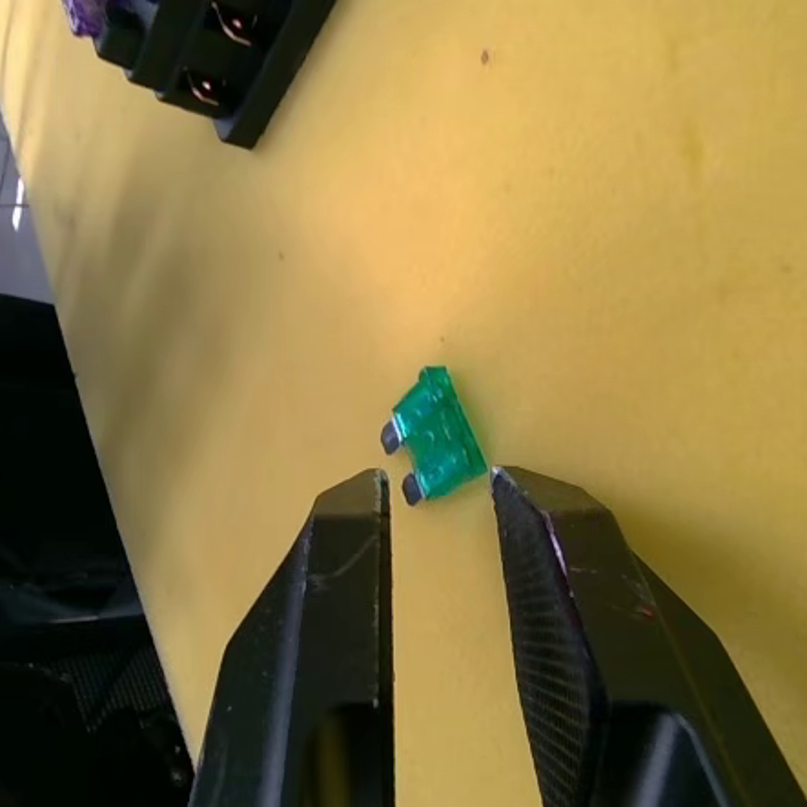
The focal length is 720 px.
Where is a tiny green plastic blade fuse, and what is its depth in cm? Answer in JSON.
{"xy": [439, 436], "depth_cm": 11.3}
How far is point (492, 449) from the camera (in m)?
0.109
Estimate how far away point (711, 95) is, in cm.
8.1
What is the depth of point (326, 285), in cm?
14.2
